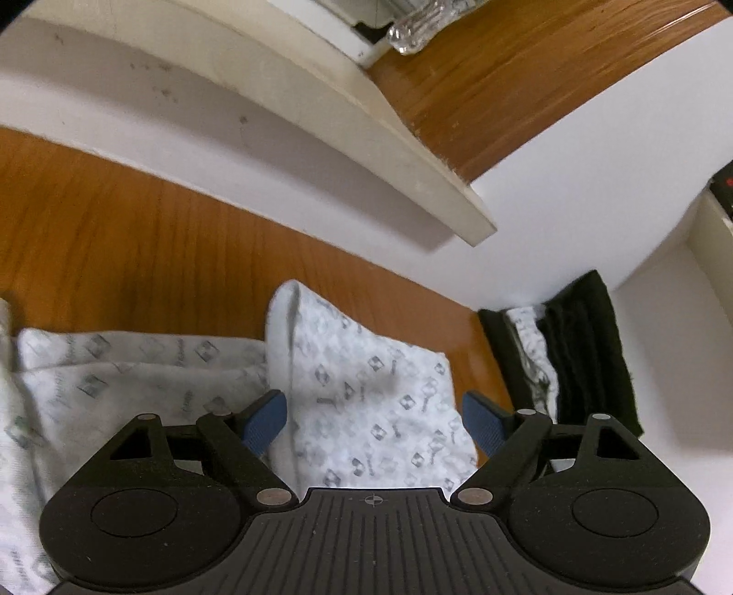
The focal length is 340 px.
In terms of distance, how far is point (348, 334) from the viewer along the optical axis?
218mm

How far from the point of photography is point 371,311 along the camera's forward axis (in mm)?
281

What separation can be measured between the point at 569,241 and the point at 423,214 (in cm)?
24.1

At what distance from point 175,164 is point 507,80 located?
213 millimetres

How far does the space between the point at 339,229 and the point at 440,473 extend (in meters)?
0.203

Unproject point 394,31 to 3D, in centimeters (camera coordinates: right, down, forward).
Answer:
(1.3, -19.7, 18.4)

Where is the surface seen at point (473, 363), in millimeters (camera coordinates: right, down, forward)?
(114, 63, 390)

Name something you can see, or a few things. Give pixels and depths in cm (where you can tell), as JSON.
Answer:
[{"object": "pale window sill", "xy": [366, 137]}, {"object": "wooden table", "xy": [138, 238], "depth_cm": 14.8}, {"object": "white garment", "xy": [393, 398], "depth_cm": 23.2}]

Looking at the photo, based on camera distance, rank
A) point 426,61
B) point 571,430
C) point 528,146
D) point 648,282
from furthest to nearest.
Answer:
1. point 648,282
2. point 528,146
3. point 426,61
4. point 571,430

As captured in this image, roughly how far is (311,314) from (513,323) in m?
0.381

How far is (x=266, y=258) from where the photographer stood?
0.218 m

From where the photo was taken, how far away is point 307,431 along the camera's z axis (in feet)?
0.549

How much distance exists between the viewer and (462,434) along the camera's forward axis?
27.5cm

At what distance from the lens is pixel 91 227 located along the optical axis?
0.413 feet

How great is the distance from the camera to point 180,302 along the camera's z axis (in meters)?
0.154

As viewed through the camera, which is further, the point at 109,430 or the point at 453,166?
the point at 453,166

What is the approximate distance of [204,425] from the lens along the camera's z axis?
9.0cm

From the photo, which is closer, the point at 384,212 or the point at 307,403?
the point at 307,403
